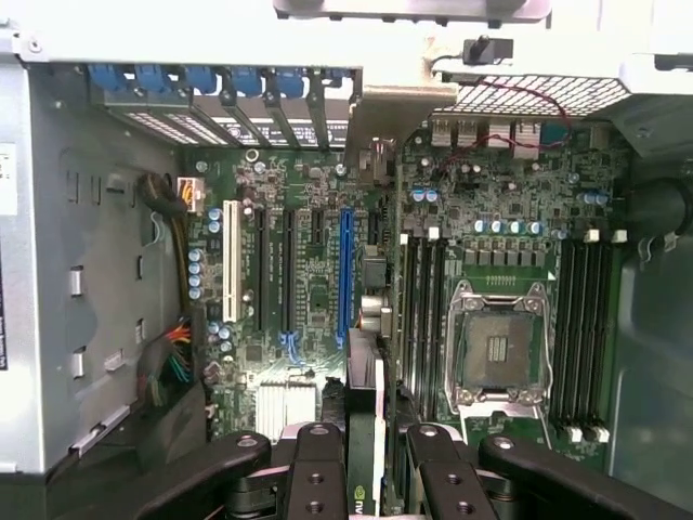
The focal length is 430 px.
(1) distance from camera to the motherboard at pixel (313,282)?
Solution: 31 centimeters
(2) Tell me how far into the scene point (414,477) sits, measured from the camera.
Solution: 9 centimeters
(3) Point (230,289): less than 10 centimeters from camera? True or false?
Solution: false
